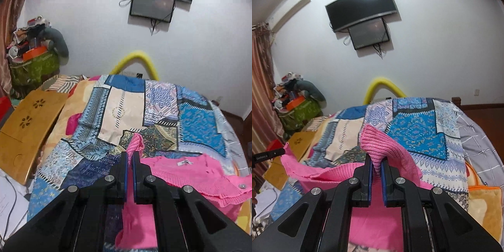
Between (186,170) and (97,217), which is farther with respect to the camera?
(186,170)

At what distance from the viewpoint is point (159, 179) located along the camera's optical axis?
0.247ft

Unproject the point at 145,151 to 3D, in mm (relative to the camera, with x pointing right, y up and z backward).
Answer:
(58, -76, -354)

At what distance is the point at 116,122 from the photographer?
483 millimetres

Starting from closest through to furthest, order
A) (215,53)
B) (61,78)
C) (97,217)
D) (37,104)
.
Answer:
1. (97,217)
2. (37,104)
3. (61,78)
4. (215,53)

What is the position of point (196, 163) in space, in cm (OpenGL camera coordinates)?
(21.4, -11.6, -30.7)

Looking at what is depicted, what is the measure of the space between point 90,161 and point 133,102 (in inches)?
12.42

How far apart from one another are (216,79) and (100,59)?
1490 mm

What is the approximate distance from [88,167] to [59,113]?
34.0 centimetres

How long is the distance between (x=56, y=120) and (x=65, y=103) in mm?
107

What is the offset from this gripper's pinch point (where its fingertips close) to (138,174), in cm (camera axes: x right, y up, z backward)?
(0.5, -0.2, 4.7)

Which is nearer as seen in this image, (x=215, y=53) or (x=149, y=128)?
(x=149, y=128)

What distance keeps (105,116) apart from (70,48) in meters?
1.21

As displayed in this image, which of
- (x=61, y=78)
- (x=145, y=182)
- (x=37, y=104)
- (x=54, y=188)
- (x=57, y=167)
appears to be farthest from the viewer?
(x=61, y=78)

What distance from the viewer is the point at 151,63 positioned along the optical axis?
1.18 metres

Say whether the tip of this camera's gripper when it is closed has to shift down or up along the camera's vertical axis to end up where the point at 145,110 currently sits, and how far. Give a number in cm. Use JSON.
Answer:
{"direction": "up", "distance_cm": 9.9}

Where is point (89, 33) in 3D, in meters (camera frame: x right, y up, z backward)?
(-0.407, 1.000, -0.957)

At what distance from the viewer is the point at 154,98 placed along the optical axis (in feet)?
1.75

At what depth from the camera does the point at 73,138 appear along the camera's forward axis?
38.7 cm

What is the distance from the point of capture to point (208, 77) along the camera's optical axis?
115.3 cm

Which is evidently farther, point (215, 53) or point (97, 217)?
point (215, 53)

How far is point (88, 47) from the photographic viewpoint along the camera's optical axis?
1.09m

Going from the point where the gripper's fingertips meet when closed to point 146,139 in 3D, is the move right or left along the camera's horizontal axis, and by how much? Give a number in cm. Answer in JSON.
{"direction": "right", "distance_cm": 6.7}

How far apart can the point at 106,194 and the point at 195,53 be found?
4.865 feet

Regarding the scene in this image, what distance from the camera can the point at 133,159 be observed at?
10.4 centimetres

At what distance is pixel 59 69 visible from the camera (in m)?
1.29

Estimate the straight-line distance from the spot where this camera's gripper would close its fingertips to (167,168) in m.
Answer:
0.22
